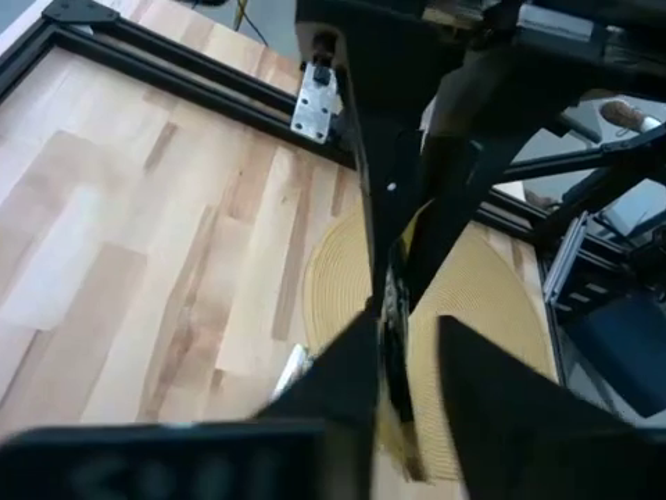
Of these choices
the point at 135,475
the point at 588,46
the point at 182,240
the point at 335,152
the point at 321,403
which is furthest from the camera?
the point at 335,152

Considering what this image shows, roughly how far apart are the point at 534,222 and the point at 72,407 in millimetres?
685

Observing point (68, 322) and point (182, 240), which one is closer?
point (68, 322)

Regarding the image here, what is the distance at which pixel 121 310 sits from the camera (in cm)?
42.2

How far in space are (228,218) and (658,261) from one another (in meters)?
0.719

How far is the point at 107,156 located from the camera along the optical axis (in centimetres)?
49.9

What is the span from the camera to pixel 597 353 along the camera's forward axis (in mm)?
1356

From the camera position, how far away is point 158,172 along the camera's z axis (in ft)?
1.682

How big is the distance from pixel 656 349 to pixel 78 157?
5.654 feet

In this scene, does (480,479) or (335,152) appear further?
(335,152)

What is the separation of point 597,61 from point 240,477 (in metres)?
0.105

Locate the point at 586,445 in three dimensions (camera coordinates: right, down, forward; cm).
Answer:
(2.7, 2.1, 4.5)

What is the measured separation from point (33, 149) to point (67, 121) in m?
0.050

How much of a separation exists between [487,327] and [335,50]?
54.9 centimetres

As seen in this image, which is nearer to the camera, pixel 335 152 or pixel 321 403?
pixel 321 403

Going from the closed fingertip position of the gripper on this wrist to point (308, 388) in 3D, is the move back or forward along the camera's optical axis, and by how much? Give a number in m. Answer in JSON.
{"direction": "back", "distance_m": 0.040}

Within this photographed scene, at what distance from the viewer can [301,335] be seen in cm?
47.9

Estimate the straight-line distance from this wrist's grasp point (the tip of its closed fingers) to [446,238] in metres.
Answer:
0.026

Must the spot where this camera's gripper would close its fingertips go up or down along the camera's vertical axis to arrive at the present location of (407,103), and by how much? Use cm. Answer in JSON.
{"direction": "up", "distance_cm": 5.4}

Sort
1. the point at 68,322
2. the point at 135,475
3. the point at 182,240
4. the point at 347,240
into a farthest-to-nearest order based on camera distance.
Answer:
the point at 347,240
the point at 182,240
the point at 68,322
the point at 135,475

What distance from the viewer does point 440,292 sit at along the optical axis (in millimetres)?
588

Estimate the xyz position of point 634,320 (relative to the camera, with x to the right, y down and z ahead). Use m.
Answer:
(1.050, 0.244, 1.465)

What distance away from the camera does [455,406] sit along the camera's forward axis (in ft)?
0.284

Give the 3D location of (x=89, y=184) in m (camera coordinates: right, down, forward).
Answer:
(-0.243, -0.066, 0.473)

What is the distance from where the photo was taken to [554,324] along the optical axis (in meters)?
0.650

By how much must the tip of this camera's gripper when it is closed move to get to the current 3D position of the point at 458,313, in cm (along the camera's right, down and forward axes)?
(14.7, 6.3, 47.4)

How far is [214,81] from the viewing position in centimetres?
61.8
